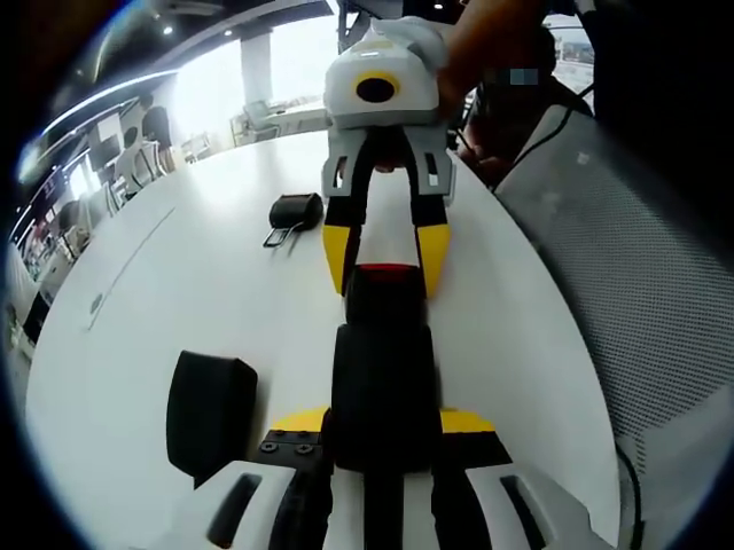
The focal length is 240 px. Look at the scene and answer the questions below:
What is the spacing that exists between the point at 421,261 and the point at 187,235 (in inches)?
12.32

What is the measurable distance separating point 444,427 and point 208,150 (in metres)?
4.604

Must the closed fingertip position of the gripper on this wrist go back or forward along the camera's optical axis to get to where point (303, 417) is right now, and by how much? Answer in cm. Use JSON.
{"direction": "back", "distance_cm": 2.6}

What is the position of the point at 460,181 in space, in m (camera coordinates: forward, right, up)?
(0.329, 0.122, 0.173)

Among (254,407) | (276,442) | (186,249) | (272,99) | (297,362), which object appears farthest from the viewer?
(272,99)

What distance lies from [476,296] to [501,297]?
0.075 ft

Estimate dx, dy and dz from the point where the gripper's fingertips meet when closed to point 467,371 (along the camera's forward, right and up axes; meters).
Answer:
(0.024, 0.050, 0.011)

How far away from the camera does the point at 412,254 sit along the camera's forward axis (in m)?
0.211

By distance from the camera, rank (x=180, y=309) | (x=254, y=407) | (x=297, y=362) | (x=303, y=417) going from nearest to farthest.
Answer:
1. (x=303, y=417)
2. (x=254, y=407)
3. (x=297, y=362)
4. (x=180, y=309)

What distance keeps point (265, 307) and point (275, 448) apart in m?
0.126

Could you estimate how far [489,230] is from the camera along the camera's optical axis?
0.241 metres

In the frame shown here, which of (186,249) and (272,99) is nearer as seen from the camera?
(186,249)

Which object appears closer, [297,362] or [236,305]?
[297,362]

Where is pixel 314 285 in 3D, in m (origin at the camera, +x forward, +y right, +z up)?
(0.186, -0.051, 0.007)

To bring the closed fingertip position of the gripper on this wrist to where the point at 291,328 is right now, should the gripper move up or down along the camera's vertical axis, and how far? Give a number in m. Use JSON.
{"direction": "up", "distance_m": 0.035}

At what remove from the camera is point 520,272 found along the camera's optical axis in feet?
0.650

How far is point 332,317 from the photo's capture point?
166 millimetres

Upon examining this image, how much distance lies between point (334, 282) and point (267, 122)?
2202 mm

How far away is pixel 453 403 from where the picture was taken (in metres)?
0.126

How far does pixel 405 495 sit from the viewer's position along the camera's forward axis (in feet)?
0.300

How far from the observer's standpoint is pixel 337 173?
0.169m

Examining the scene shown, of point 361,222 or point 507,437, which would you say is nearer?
point 507,437

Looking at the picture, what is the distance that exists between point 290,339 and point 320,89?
4.184 m

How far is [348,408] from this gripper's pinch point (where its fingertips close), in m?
0.025

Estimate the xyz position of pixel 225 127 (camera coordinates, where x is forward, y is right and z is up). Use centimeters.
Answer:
(277.3, -263.6, 284.8)

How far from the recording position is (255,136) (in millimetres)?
1658

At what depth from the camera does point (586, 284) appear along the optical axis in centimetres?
17.2
